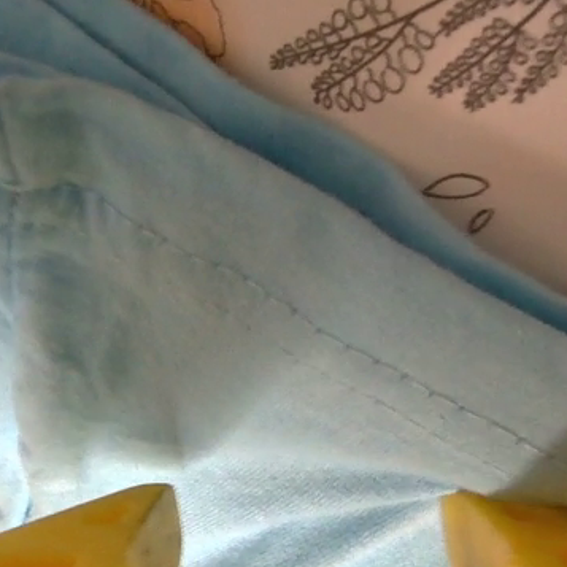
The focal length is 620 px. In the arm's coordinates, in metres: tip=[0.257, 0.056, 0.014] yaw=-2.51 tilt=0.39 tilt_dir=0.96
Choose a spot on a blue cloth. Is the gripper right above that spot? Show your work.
Blue cloth: at (183, 288)
Where the gripper would land: (321, 506)
Gap right in the picture ≈ -0.017 m
Gap up in the picture ≈ 0.038 m
Picture right, in the arm's axes = (cos(yaw), sin(yaw)) = (cos(-2.51), sin(-2.51)) = (-0.807, -0.590)
Picture up, in the arm's axes = (-sin(yaw), cos(yaw)) = (0.590, -0.807)
Move = gap right × picture right + gap up × picture up = -0.017 × (-0.807, -0.590) + 0.038 × (0.590, -0.807) = (0.036, -0.021) m
Target = tip + move = (0.257, 0.056) + (0.036, -0.021) = (0.293, 0.035) m
Distance to move = √(0.036² + (-0.021)²) = 0.042 m
Lined up (within 0.02 m)? 0.042 ≥ 0.02, so no
